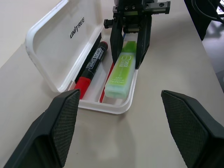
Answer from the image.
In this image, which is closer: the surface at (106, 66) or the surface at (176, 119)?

The surface at (176, 119) is in front.

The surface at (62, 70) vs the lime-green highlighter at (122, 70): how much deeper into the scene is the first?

Depth difference is 4.5 centimeters.

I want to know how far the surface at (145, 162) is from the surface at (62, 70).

About 16.4 centimeters.

